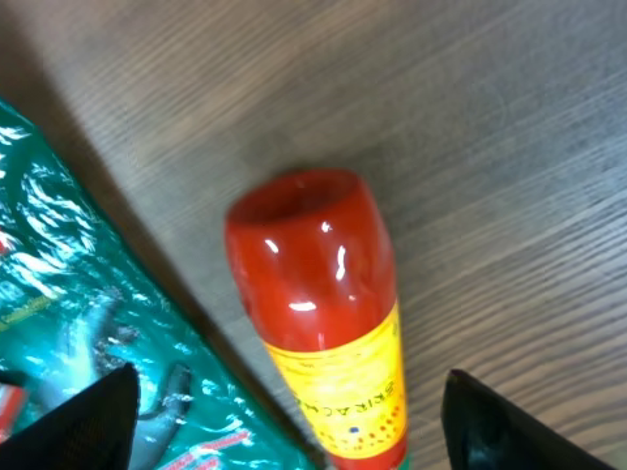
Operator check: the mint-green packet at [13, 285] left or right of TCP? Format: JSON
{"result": "left"}
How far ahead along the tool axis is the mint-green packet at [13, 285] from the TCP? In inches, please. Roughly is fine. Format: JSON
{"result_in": 4}
